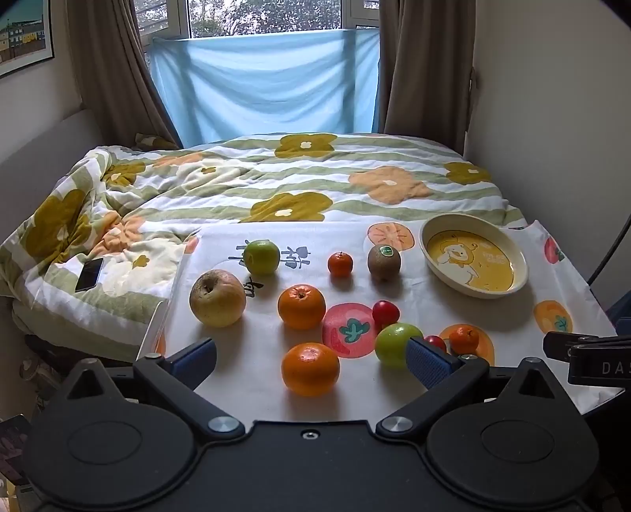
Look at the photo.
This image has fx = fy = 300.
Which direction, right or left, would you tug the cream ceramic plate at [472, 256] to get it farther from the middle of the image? Right.
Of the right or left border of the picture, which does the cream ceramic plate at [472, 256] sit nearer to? Right.
